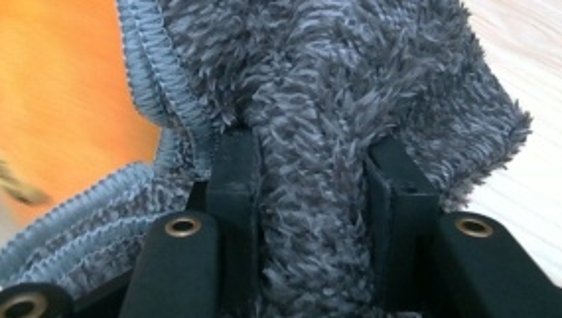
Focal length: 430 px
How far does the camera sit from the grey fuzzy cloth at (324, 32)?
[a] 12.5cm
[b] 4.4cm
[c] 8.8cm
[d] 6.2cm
[c]

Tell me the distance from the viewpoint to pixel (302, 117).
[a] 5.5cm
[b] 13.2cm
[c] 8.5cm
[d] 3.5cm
[c]

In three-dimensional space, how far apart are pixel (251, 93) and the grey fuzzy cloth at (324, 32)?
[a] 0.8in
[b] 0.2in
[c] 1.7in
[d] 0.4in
[a]

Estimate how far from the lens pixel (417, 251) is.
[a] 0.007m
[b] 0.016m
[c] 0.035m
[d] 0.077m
[d]

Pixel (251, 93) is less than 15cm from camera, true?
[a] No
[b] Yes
[b]

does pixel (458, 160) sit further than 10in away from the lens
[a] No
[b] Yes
[a]

